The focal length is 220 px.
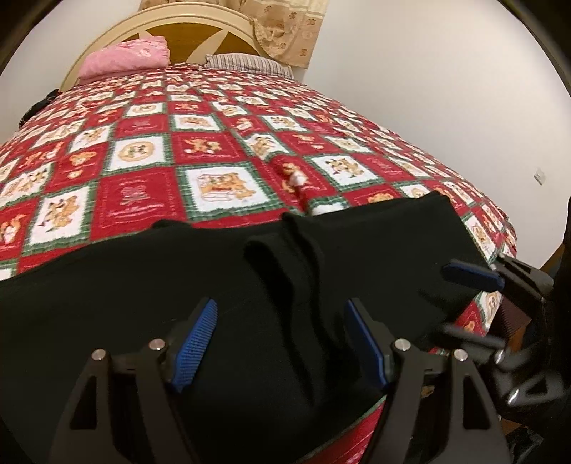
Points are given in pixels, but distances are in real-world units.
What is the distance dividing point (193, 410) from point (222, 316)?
0.176 feet

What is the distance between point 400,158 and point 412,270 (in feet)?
1.081

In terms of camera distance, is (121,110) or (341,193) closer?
(341,193)

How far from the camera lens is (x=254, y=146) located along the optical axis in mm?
273

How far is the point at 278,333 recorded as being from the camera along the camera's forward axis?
0.364ft

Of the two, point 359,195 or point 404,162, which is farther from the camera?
point 404,162

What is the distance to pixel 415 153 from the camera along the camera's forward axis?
0.519 m

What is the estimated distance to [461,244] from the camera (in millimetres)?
198

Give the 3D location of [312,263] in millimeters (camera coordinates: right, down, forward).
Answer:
(19, 11, 124)

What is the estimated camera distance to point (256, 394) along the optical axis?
3.48 inches

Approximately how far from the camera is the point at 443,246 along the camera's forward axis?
0.186 m

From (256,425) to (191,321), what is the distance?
6.0 centimetres

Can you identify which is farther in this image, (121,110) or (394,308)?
(121,110)

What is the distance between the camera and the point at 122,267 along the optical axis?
0.337 ft

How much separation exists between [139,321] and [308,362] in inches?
3.61

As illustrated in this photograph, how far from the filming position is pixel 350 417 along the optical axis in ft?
0.290

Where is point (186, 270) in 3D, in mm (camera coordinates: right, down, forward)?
(-52, 15, 116)
